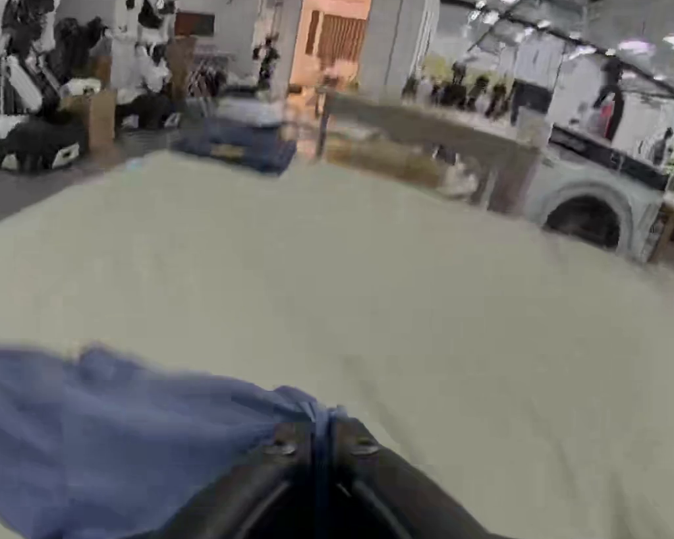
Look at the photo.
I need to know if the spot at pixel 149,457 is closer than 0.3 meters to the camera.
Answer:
yes
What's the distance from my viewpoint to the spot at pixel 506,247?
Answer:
approx. 0.75 meters
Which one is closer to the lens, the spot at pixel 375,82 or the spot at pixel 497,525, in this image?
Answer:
the spot at pixel 497,525
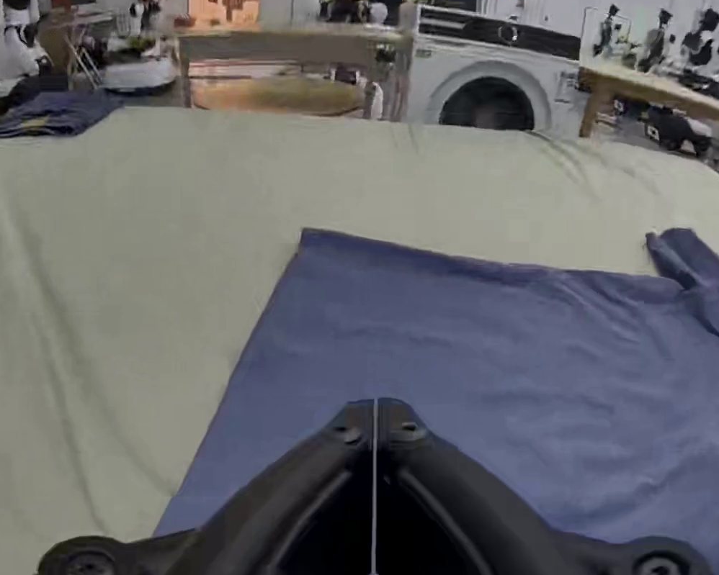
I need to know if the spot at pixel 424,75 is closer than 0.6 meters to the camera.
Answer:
no
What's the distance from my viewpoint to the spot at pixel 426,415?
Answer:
approx. 0.28 meters
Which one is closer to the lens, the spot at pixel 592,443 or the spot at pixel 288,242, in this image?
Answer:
the spot at pixel 592,443
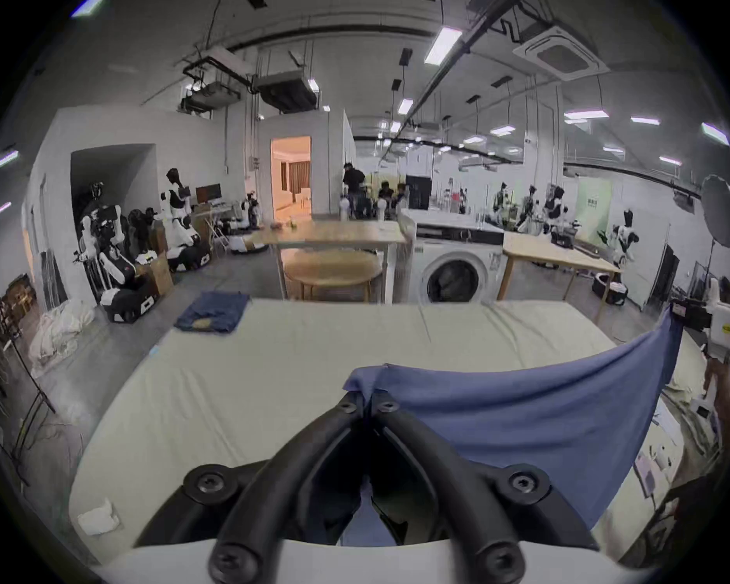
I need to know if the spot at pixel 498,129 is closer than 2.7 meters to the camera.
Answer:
no
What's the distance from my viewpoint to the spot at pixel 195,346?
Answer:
approx. 0.59 meters
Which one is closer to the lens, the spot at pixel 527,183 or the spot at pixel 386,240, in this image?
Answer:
the spot at pixel 386,240
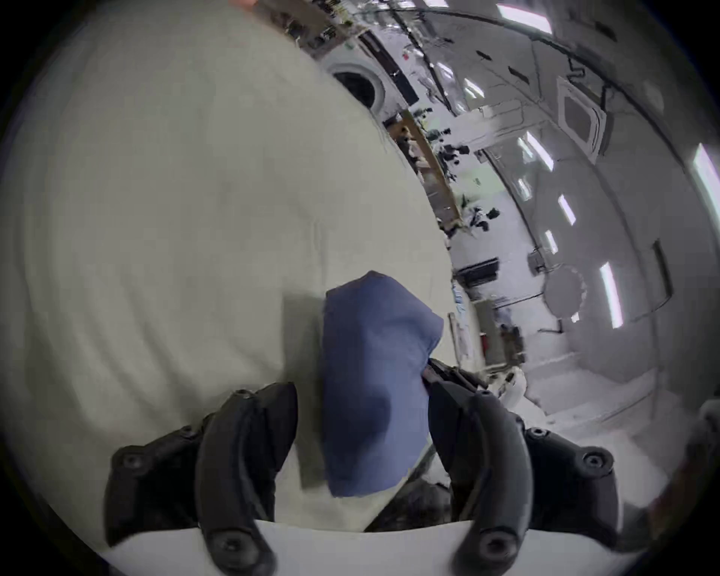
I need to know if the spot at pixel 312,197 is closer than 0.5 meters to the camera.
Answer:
yes
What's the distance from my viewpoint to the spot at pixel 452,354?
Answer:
approx. 0.58 meters
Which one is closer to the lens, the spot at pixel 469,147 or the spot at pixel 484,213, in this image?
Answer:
the spot at pixel 484,213
